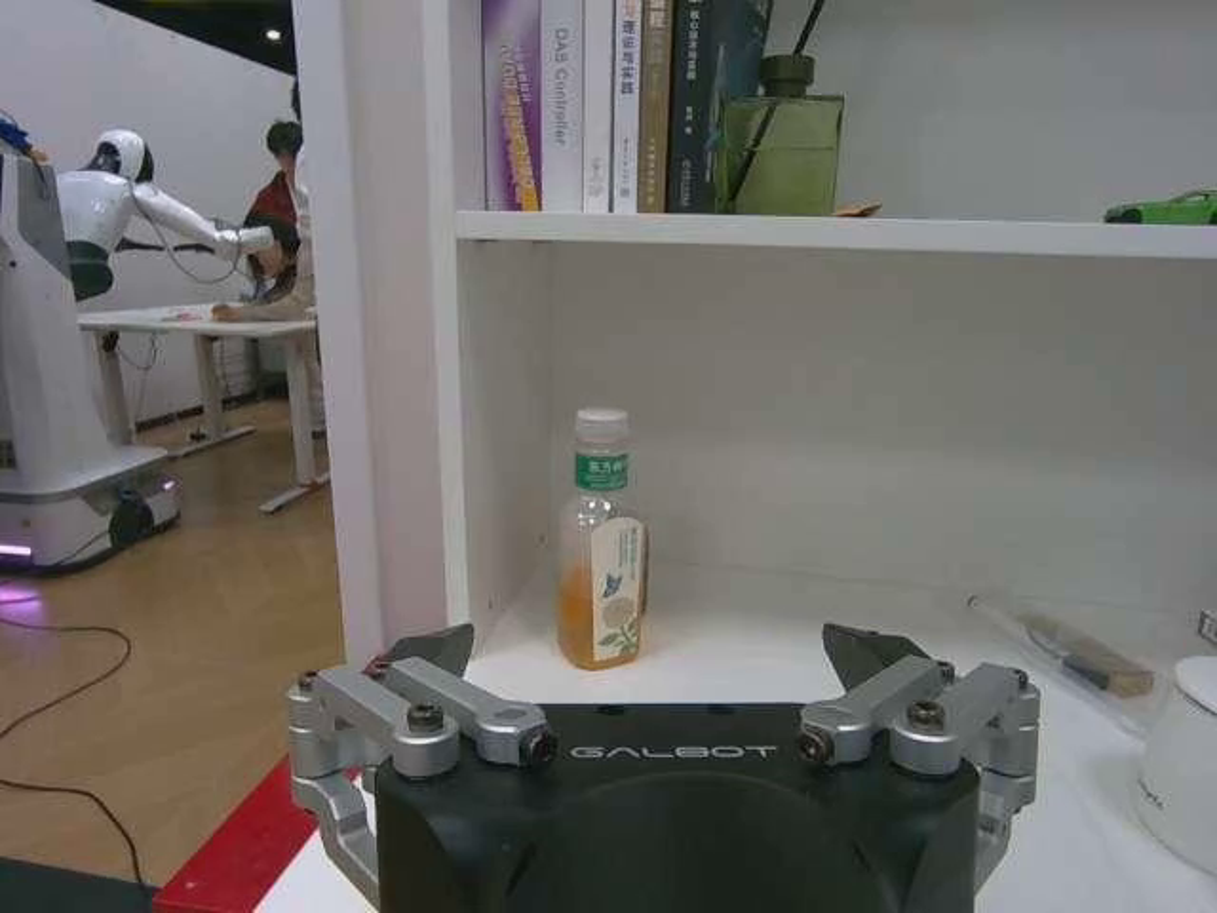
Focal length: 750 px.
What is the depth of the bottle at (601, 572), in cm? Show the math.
True span: about 20.5 cm
Edges: (599, 668), (605, 410)
Span in pixels = sqrt((605 - 599)^2 + (668 - 410)^2) = 258 px
Distance from the camera = focal length * true span / span in pixels = 750 * 20.5 / 258 = 59.6 cm
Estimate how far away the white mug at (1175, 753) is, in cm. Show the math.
True span: about 10.3 cm
Edges: (1175, 668), (1175, 853)
Span in pixels = 853 - 668 = 185 px
Distance from the camera = focal length * true span / span in pixels = 750 * 10.3 / 185 = 41.8 cm
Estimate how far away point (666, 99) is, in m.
0.507
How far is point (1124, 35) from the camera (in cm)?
60.0
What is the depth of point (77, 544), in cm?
243.4
